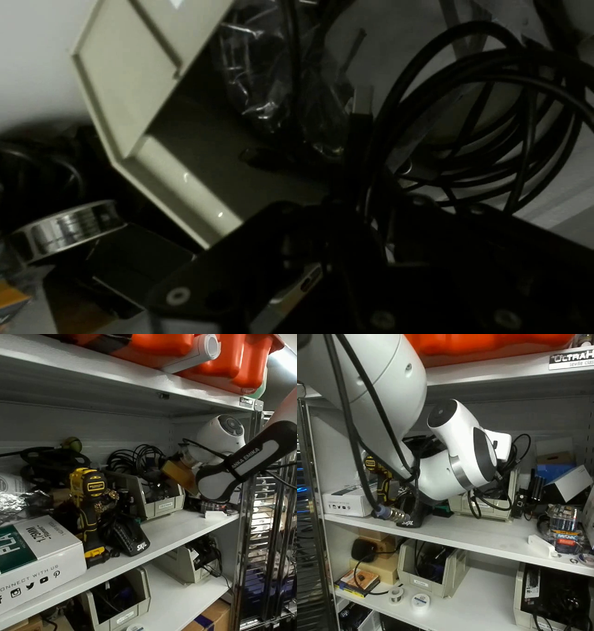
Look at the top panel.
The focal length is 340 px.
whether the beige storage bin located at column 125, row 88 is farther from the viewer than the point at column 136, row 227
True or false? False.
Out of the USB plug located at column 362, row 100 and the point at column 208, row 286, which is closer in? The closer one is the point at column 208, row 286.
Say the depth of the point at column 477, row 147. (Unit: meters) 0.276 meters or so.
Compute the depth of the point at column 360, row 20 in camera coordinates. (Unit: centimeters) Close to 20.9 centimeters.
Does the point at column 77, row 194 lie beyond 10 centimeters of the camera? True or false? True.
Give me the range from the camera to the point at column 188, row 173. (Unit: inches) Its depth is about 5.8 inches.
